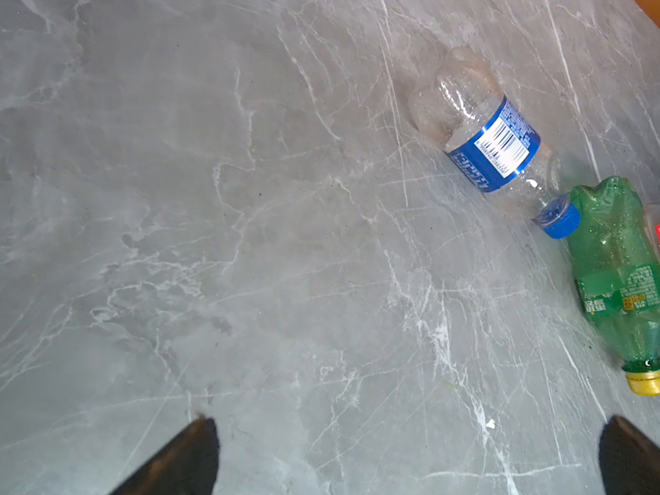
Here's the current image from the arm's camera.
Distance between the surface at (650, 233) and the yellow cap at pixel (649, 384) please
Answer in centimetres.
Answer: I get 11.5 cm.
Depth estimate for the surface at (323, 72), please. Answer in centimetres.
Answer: Looks like 28.5 cm.
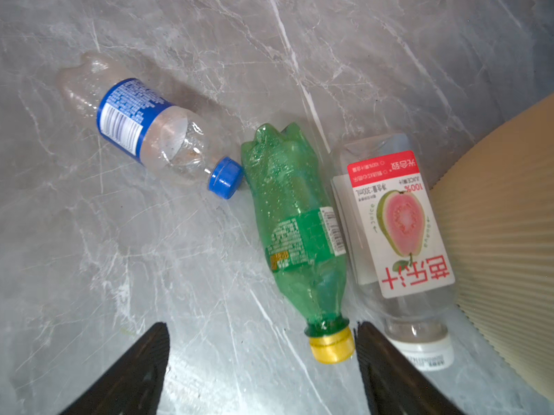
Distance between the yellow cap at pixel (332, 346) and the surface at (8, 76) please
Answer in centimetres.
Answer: I get 39.7 cm.
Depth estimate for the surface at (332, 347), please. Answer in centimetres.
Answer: Looks like 15.8 cm.
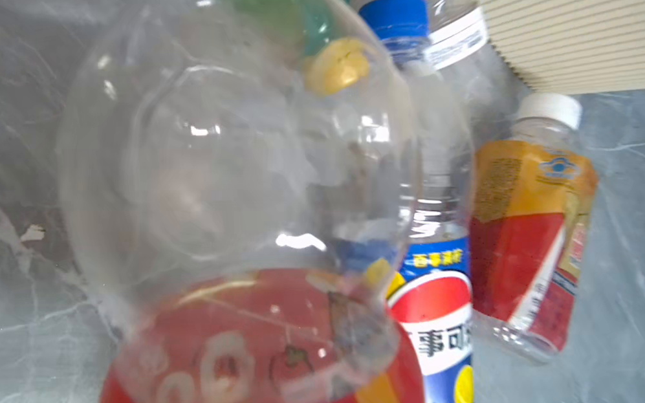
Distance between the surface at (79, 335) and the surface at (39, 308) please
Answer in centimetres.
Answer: I get 1.8 cm.
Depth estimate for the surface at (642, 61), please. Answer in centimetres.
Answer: Looks like 24.4 cm.
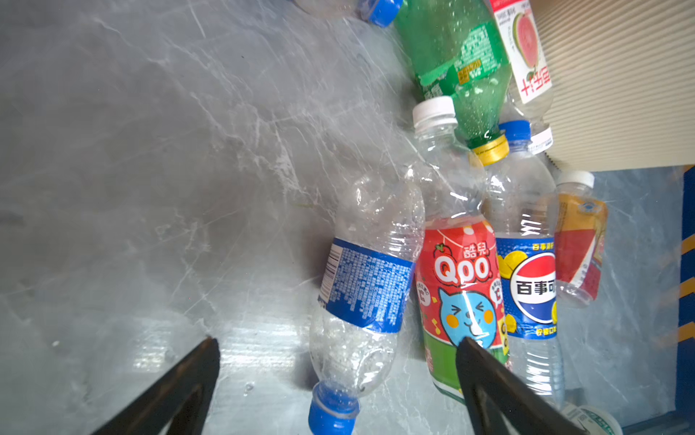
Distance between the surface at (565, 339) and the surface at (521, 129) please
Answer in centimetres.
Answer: I get 27.5 cm.
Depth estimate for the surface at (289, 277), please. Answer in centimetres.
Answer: Looks like 17.7 cm.
